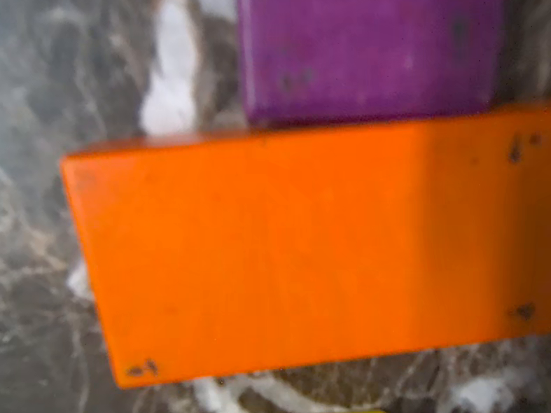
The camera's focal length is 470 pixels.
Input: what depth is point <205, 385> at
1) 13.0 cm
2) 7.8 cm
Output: 2
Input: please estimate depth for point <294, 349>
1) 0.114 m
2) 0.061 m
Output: 2
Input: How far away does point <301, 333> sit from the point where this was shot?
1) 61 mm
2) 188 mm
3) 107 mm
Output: 1
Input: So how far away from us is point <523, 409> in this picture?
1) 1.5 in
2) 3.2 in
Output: 2
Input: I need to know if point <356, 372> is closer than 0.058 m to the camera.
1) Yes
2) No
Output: 2
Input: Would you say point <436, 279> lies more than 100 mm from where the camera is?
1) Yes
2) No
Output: 2
